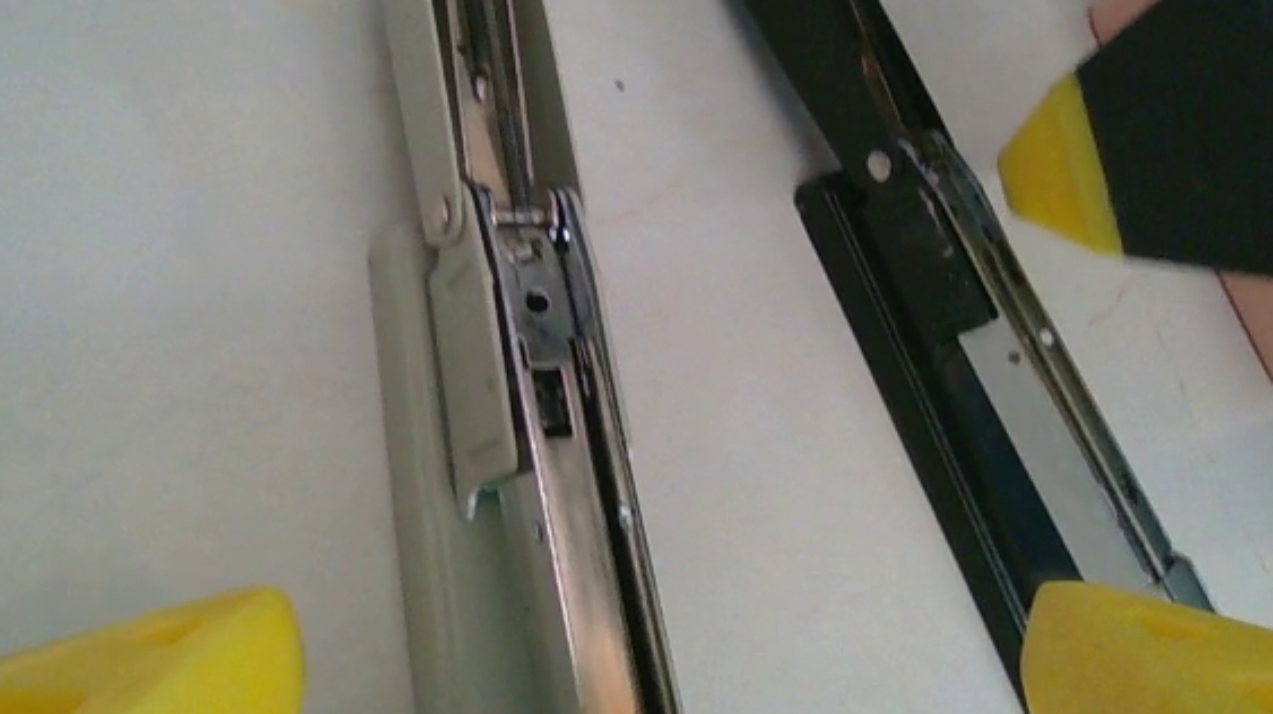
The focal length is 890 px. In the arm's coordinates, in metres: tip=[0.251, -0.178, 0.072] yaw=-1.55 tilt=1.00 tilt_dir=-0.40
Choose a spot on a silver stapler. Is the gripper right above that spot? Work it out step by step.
Silver stapler: at (516, 351)
Where the gripper would land: (536, 646)
Error right in the image ≈ -0.006 m
Error up in the image ≈ 0.040 m
Image right, in the arm's axes = (cos(yaw), sin(yaw)) = (cos(-1.55), sin(-1.55)) = (0.021, -1.000)
Image up, in the arm's axes = (-sin(yaw), cos(yaw)) = (1.000, 0.021)
Move = error right × image right + error up × image up = -0.006 × (0.021, -1.000) + 0.040 × (1.000, 0.021) = (0.040, 0.007) m
Target = tip + move = (0.251, -0.178) + (0.040, 0.007) = (0.291, -0.171) m
Distance to move = √(0.040² + 0.007²) = 0.041 m
Lined up (within 0.02 m)? 0.041 ≥ 0.02, so no
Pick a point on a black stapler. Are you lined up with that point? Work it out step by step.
Black stapler: at (919, 267)
Where the gripper would land: (536, 646)
Error right in the image ≈ 0.092 m
Error up in the image ≈ 0.080 m
Image right, in the arm's axes = (cos(yaw), sin(yaw)) = (cos(-1.55), sin(-1.55)) = (0.021, -1.000)
Image up, in the arm's axes = (-sin(yaw), cos(yaw)) = (1.000, 0.021)
Move = error right × image right + error up × image up = 0.092 × (0.021, -1.000) + 0.080 × (1.000, 0.021) = (0.082, -0.090) m
Target = tip + move = (0.251, -0.178) + (0.082, -0.090) = (0.333, -0.268) m
Distance to move = √(0.082² + (-0.090)²) = 0.122 m
Lined up (within 0.02 m)? 0.122 ≥ 0.02, so no
